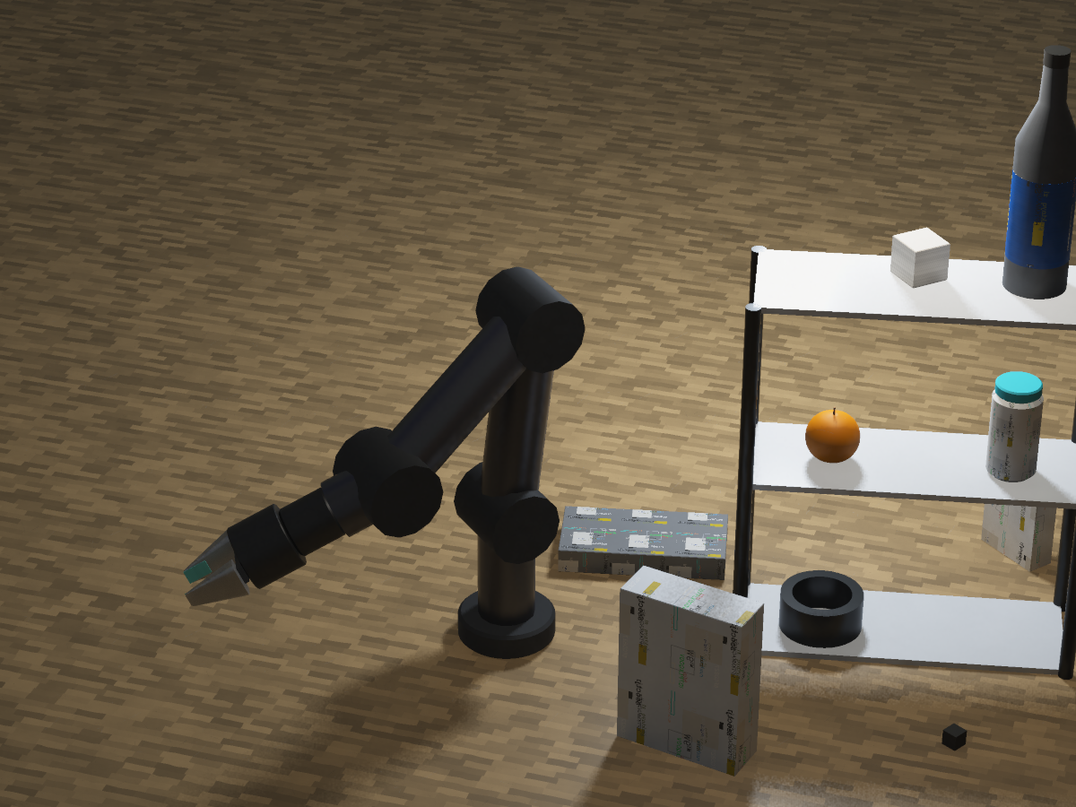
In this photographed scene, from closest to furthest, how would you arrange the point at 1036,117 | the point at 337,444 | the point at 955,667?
the point at 1036,117 → the point at 955,667 → the point at 337,444

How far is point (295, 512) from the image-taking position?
340.0 cm

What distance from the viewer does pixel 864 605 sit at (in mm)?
3751

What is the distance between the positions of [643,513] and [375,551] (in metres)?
0.361

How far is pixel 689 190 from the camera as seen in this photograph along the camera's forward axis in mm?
4834

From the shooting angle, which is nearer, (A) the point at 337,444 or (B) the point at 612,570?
(B) the point at 612,570

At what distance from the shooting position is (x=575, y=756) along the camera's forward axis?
3483 millimetres

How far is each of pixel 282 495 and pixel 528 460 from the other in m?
0.560

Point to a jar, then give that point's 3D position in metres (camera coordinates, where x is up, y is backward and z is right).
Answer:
[1014,427], at (-0.029, -3.505, 0.572)

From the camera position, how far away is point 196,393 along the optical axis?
4240 millimetres

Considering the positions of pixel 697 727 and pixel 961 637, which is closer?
pixel 697 727

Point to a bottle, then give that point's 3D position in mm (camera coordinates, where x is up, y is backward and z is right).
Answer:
[1043,189], at (247, -3373, 584)

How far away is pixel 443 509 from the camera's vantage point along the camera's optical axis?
156.09 inches

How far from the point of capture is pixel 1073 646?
3.600 metres

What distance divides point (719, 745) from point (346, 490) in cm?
53.3

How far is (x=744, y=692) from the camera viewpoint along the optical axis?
3406 millimetres

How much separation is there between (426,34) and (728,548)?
1.818m

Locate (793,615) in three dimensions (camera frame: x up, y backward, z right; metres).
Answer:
(-0.266, -3.663, 0.321)

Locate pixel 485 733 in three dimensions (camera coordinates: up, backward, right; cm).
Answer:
(-39.9, -352.2, -6.3)
